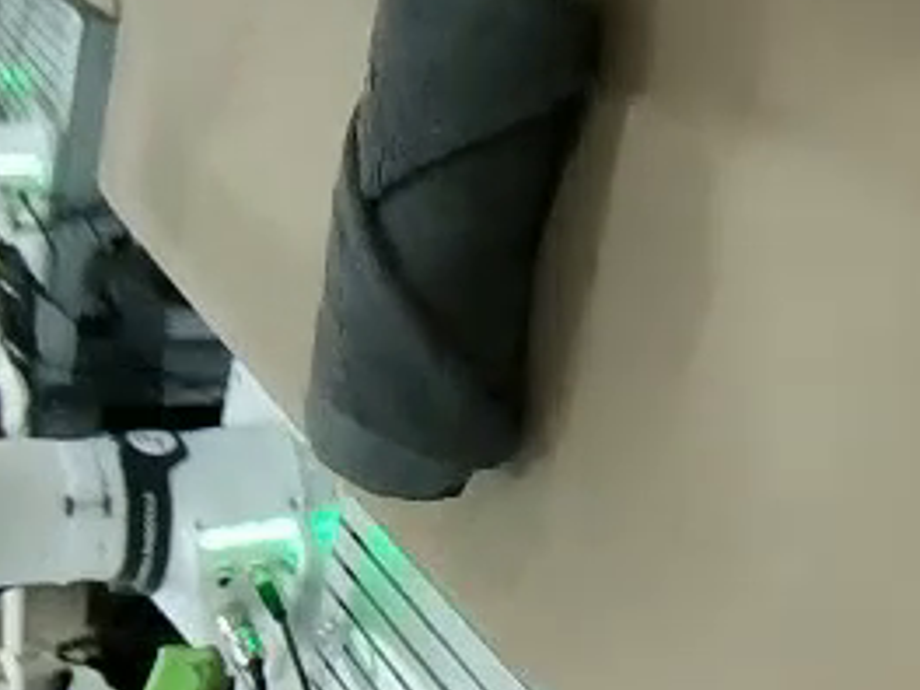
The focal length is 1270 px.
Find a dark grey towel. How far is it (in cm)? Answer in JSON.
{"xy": [484, 33], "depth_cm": 41.2}
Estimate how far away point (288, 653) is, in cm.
95.3
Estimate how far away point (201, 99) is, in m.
0.793
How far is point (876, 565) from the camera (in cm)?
34.8
